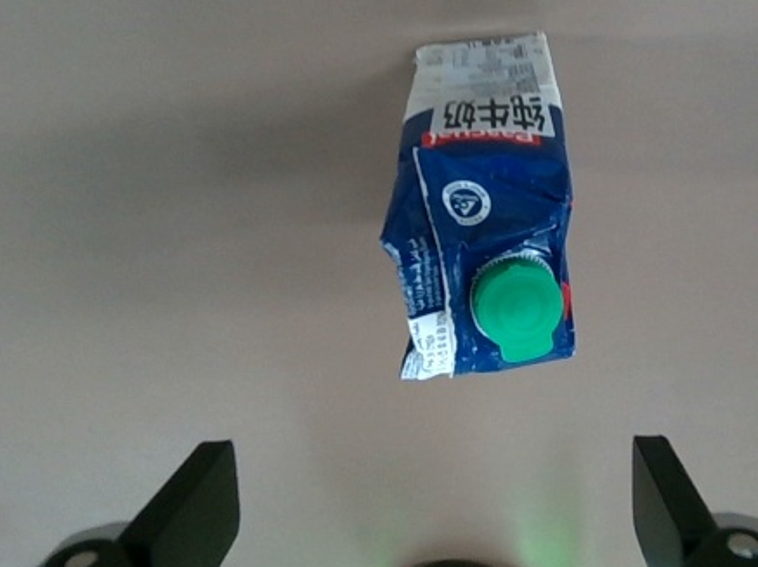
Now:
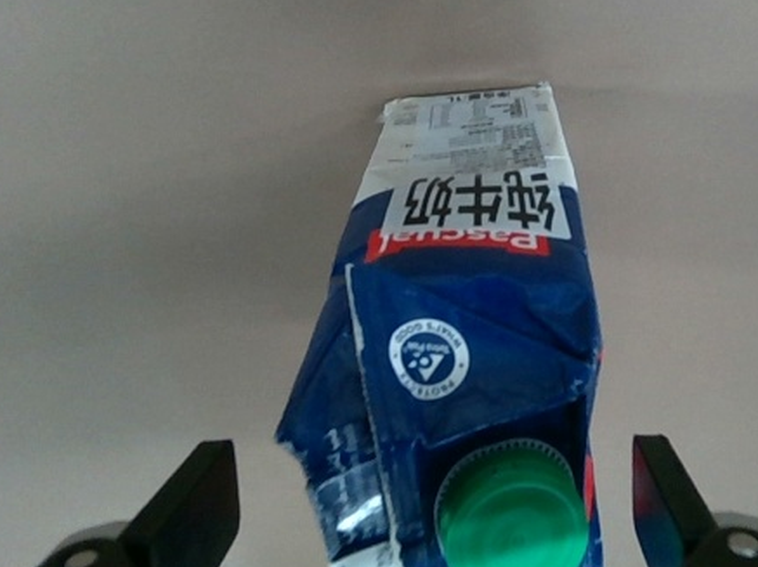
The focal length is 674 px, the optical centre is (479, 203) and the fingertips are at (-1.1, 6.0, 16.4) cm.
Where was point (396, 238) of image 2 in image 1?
[441, 136]
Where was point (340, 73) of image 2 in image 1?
[381, 24]
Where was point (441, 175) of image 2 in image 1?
[466, 99]
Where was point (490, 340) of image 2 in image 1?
[503, 192]
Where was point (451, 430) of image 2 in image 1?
[481, 241]
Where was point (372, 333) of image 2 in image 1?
[432, 187]
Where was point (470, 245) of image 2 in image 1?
[489, 139]
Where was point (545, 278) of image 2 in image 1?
[537, 157]
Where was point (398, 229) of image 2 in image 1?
[441, 131]
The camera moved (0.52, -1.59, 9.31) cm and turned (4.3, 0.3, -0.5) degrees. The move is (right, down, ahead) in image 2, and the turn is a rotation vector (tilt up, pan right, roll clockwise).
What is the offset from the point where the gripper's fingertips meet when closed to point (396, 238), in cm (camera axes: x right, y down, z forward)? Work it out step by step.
Match in image 1: (441, 136)
Lens distortion: small
Without the rotation = (441, 136) rotated by (-4.3, -0.3, 0.5) degrees = (438, 186)
Shift in y = 186 - 238 = -52 px
Pixels from centre = 186 - 203 = -17 px
Depth = (focal length * move down - pixels from centre * move ahead) / shift = (674 * (-1.59) - (-17) * 9.31) / (-52) = (-1071.66 - (-158.27)) / (-52) = -913.39 / (-52) = 17.6 cm
Right of the camera = (x - centre x) * depth / focal length = (396 - 479) * 17.6 / 674 = -2.2 cm
Down from the camera = (y - centre y) * depth / focal length = (238 - 203) * 17.6 / 674 = 0.9 cm
From the fingertips = (right, down, depth) - fingertips = (-2.2, 0.9, 17.6) - (-1.1, 6.0, 16.4) = (-1.1, -5.1, 1.2) cm
Between the fingers? no
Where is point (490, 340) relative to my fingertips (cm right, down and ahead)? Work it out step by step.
Match in image 1: (503, 192)
Lens distortion: small
Without the rotation = (503, 192) rotated by (-4.3, -0.3, 0.5) degrees = (499, 243)
Shift in y = 243 - 340 = -97 px
Pixels from centre = 243 - 203 = 40 px
Depth = (focal length * move down - pixels from centre * move ahead) / shift = (674 * (-1.59) - 40 * 9.31) / (-97) = (-1071.66 - 372.4) / (-97) = -1444.06 / (-97) = 14.9 cm
Right of the camera = (x - centre x) * depth / focal length = (490 - 479) * 14.9 / 674 = 0.2 cm
Down from the camera = (y - centre y) * depth / focal length = (340 - 203) * 14.9 / 674 = 3.0 cm
From the fingertips = (right, down, depth) - fingertips = (0.2, 3.0, 14.9) - (-1.1, 6.0, 16.4) = (1.3, -3.0, -1.5) cm
Between the fingers? no
